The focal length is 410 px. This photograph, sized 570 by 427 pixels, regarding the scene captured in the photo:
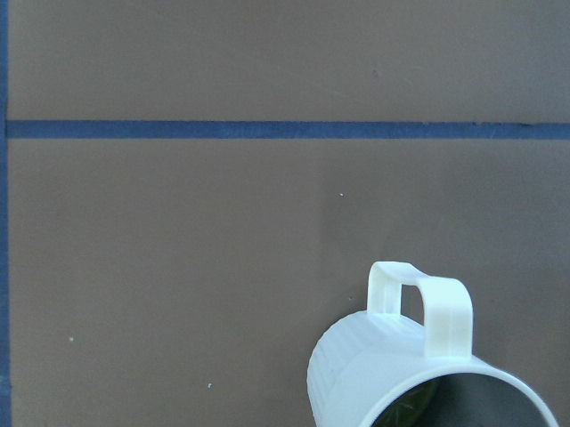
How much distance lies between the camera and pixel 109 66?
0.223 meters

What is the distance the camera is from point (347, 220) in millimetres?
236

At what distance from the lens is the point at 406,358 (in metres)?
0.166

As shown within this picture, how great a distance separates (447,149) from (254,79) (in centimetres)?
11.8

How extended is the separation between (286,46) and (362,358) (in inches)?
6.65

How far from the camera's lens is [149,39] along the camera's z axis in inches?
8.86

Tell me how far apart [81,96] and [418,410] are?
0.249 metres

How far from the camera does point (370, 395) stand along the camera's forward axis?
0.514ft

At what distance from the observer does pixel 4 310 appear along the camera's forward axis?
8.63 inches

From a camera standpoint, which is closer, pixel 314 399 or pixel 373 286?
pixel 314 399

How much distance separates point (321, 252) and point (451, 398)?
0.099 meters

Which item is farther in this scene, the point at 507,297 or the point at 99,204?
the point at 507,297

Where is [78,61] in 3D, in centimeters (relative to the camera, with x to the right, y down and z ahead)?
(-11.1, -8.3, 22.2)

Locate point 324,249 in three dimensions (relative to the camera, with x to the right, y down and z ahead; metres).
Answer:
(0.022, 0.019, 0.235)

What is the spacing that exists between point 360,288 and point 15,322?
0.188 metres

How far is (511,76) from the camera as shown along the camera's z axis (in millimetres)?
244

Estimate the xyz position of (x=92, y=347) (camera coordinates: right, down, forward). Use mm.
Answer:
(-104, 71, 224)

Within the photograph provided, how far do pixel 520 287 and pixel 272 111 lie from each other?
17.9 centimetres

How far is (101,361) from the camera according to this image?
224 mm

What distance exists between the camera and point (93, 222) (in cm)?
22.3

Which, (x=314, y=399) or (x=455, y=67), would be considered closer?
(x=314, y=399)
